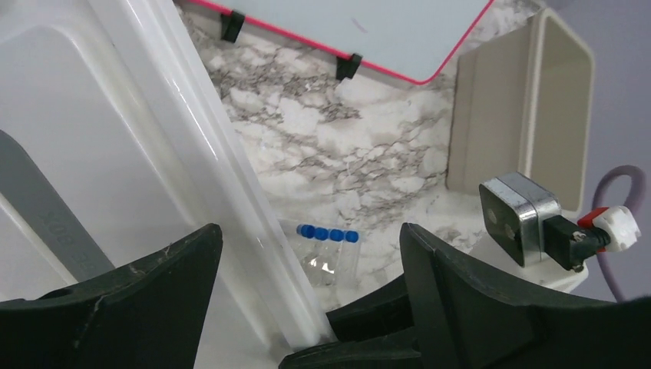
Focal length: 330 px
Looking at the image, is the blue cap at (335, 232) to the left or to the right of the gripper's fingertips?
right

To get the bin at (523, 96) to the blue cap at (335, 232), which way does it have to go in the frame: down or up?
down

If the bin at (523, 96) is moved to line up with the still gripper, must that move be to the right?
no

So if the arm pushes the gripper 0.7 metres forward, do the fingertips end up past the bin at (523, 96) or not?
yes

